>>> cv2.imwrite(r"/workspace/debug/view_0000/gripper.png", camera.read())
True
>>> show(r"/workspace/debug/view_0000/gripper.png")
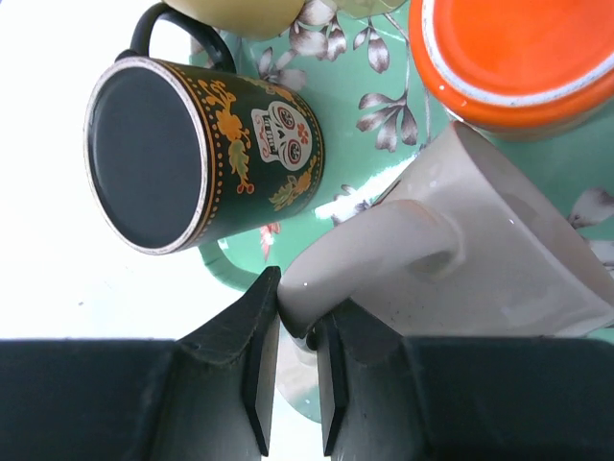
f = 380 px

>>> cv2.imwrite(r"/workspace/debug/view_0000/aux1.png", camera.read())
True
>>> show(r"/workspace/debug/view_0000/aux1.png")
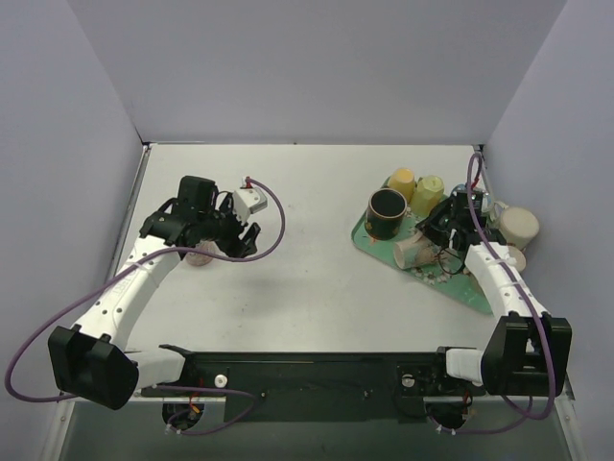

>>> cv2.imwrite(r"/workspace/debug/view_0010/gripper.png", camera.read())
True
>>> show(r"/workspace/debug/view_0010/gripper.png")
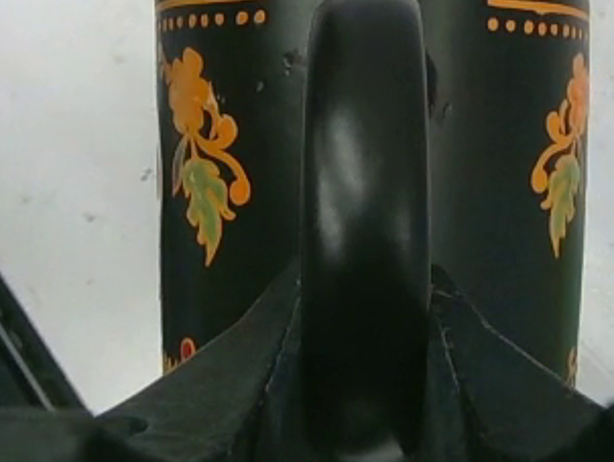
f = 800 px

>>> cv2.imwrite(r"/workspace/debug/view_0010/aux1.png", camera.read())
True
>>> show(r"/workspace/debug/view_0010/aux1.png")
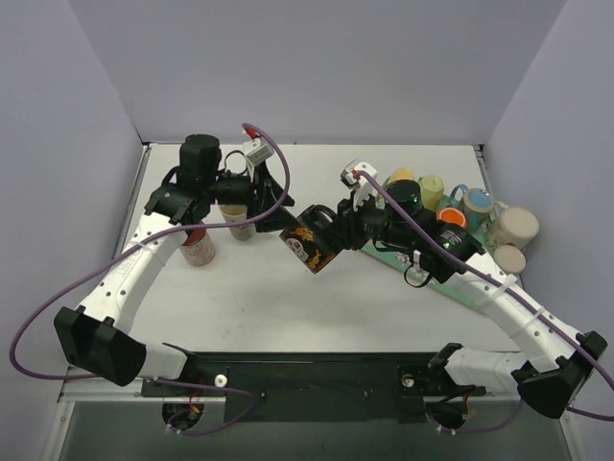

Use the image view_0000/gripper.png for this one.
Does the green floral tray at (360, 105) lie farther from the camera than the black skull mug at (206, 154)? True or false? True.
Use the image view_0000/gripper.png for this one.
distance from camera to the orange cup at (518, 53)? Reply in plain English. The distance from the camera to the orange cup at (518, 53) is 126mm.
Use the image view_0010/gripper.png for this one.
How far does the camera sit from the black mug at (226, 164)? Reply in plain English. The range from the camera to the black mug at (226, 164) is 158mm.
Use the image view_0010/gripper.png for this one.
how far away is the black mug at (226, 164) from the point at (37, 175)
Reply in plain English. distance from the point at (37, 175) to the black mug at (226, 164) is roughly 392mm
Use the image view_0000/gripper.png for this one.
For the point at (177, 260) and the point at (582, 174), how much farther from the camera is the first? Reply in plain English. The distance from the camera to the point at (177, 260) minus the distance to the point at (582, 174) comes out to 179mm.
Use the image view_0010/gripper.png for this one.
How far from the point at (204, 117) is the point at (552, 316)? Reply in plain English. A string stretched from the point at (552, 316) to the point at (204, 117) would measure 83mm.
